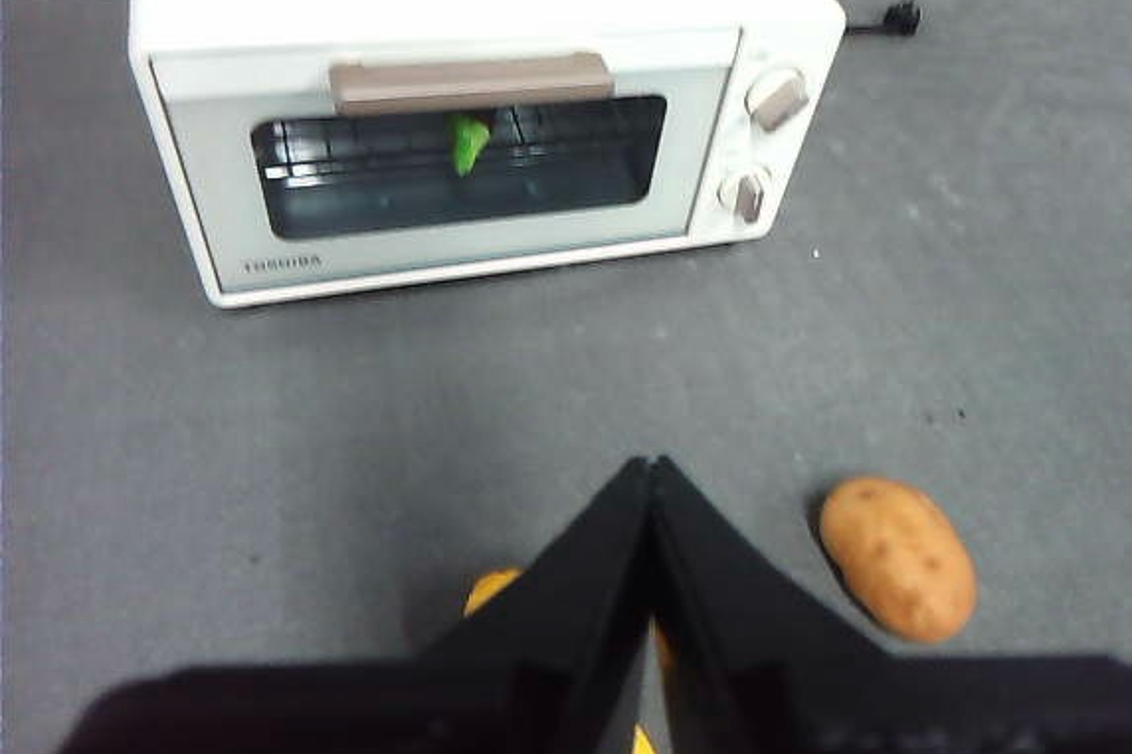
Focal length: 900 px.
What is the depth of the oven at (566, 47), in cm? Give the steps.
Real span ~ 36.1 cm
Endpoints: (134, 76), (849, 29)
Span in pixels = sqrt((849 - 134)**2 + (76 - 29)**2) = 717 px
Depth = focal length * real span / span in pixels = 900 * 36.1 / 717 = 45.3 cm
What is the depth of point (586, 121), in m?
0.55
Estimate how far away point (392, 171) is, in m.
0.51
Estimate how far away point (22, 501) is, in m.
0.46
